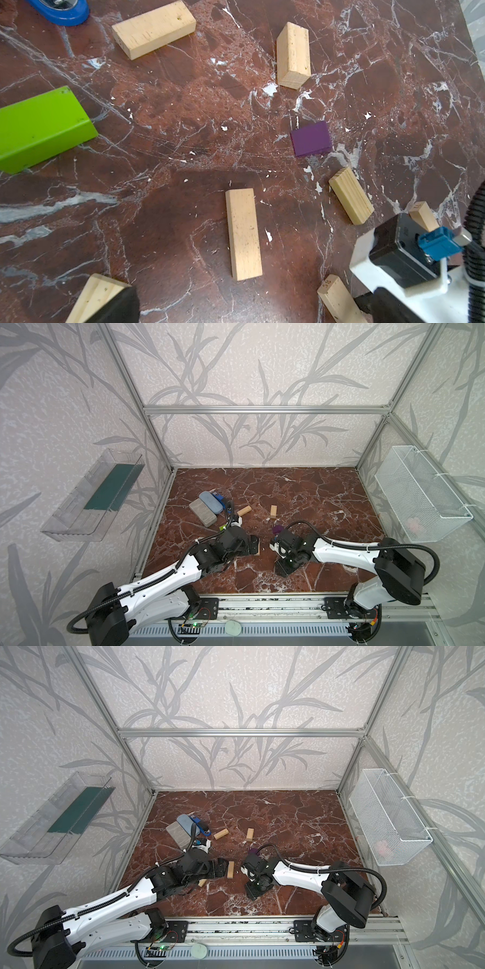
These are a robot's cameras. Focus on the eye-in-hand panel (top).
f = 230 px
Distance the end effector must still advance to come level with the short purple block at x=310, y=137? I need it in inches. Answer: 7.5
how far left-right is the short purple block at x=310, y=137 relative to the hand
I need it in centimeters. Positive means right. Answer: +6.4
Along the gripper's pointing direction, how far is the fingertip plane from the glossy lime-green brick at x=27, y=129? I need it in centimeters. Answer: 8.8
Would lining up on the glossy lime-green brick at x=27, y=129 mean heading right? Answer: No
